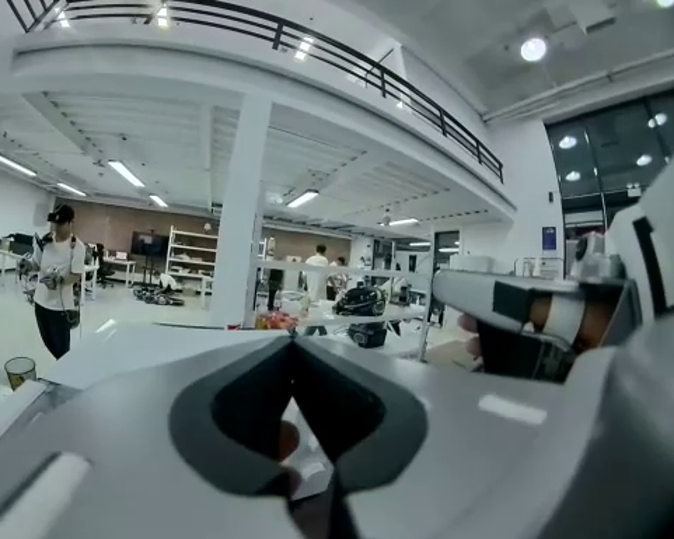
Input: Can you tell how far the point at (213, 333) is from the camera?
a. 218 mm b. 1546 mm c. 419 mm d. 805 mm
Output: c. 419 mm
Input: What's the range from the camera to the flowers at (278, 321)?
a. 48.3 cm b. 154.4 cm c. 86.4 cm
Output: c. 86.4 cm
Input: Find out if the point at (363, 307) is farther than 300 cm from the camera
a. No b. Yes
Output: a. No
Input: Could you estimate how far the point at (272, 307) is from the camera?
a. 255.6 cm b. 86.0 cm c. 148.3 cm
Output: c. 148.3 cm
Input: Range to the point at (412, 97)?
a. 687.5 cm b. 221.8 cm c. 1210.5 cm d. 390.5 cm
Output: b. 221.8 cm
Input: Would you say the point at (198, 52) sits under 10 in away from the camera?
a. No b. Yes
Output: a. No
